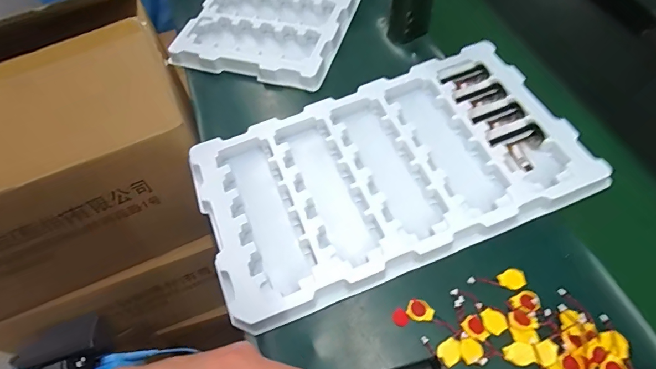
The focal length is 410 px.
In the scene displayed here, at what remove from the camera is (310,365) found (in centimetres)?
39.3

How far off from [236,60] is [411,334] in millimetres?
451

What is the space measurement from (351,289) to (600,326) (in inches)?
9.16

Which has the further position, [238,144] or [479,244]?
[238,144]

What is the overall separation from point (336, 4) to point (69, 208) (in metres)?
0.476

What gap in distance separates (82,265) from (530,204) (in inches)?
24.62

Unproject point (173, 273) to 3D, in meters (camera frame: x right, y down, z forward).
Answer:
(-0.274, 0.158, 0.716)

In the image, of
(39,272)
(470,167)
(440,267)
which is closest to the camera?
(440,267)

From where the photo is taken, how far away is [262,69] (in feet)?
1.907

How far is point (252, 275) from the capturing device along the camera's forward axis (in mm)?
424

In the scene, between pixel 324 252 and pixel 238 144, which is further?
pixel 238 144

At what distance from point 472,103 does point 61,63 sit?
50.0cm

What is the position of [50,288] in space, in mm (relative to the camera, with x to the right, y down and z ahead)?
(-431, 162, 623)

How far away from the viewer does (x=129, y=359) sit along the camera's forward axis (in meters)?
0.330

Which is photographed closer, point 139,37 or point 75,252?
point 139,37

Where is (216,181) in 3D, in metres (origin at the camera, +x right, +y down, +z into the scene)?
(-0.134, -0.004, 0.486)

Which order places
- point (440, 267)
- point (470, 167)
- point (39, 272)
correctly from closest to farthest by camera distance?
point (440, 267)
point (470, 167)
point (39, 272)

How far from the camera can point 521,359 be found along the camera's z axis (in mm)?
374

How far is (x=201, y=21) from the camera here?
640mm

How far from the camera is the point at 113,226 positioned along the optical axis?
1.902ft

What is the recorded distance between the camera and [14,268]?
1.825 ft

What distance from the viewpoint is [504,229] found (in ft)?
1.455

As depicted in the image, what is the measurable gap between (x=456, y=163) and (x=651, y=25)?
400 millimetres
